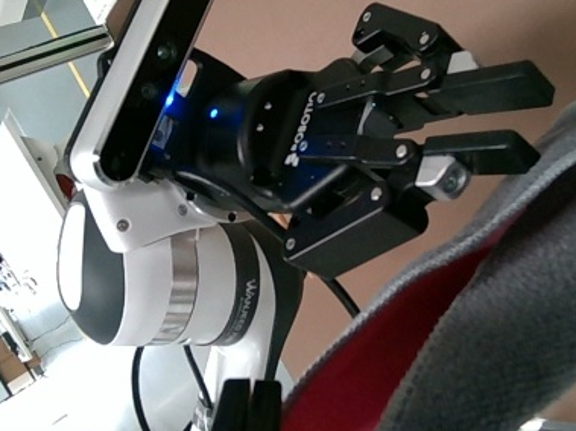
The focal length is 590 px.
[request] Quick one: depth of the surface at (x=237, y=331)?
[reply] 0.44 meters
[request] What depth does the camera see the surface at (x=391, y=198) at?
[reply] 0.25 meters
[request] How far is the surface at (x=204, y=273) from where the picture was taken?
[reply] 0.41 meters
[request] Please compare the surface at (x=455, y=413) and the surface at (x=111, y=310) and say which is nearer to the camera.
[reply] the surface at (x=455, y=413)
